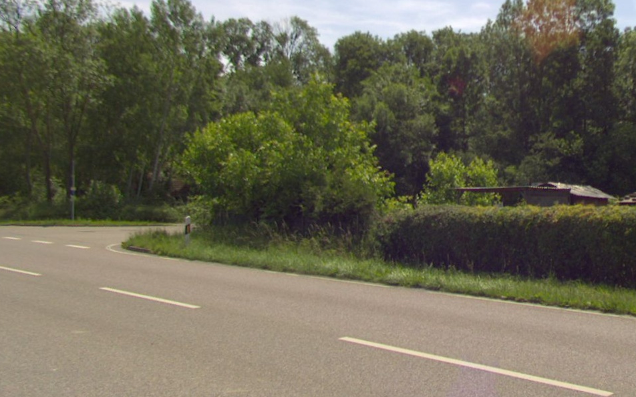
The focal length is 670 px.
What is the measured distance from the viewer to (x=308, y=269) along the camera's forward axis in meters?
13.9

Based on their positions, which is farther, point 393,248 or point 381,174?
point 381,174

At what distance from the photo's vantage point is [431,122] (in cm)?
5458

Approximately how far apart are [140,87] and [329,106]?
28.7 metres

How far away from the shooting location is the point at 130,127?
44.5 metres

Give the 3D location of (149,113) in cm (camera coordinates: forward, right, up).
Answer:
(4520, -1057, 534)

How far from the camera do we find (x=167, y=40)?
4675cm

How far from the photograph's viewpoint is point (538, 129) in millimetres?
55843

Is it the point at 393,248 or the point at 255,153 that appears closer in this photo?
the point at 393,248

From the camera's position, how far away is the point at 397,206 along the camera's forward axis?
66.6ft

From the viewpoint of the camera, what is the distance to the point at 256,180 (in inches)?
821

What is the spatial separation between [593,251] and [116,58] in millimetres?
41956

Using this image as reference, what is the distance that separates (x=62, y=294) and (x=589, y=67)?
1961 inches

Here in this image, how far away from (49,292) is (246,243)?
28.4 ft

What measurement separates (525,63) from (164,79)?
28.1 m

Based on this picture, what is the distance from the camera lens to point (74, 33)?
44.0 metres

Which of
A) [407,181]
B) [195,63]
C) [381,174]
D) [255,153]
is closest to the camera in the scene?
[381,174]

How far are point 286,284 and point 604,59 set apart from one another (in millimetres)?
44214

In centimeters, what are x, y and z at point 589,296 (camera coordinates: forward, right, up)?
(1063, 453, -161)

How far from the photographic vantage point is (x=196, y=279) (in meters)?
13.2

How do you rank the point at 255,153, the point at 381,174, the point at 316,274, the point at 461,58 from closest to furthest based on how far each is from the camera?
the point at 316,274 → the point at 381,174 → the point at 255,153 → the point at 461,58

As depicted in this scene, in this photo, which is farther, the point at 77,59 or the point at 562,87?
the point at 562,87

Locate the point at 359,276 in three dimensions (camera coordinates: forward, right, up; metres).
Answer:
(12.73, 0.82, -1.44)
